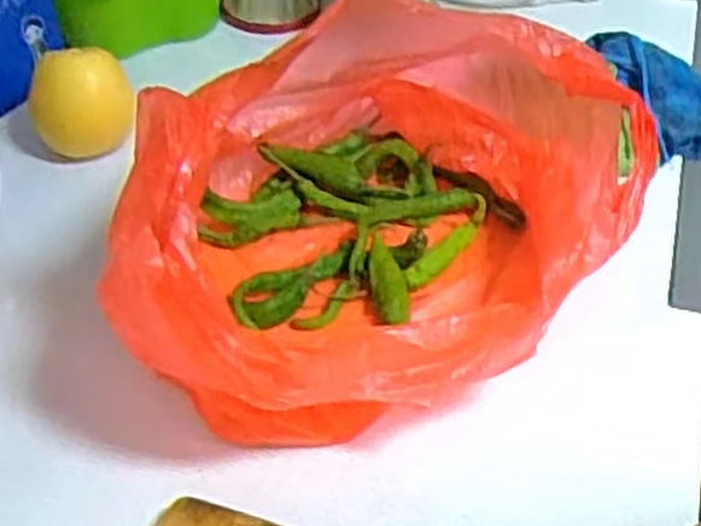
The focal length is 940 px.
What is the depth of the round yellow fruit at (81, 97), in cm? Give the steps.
Opposite edges: (83, 47), (83, 160)
Real size ≈ 7.6 cm
Size in the image = 160 - 47 = 113 px
Distance = focal length * real size / size in the image = 940 * 7.6 / 113 = 63.2 cm
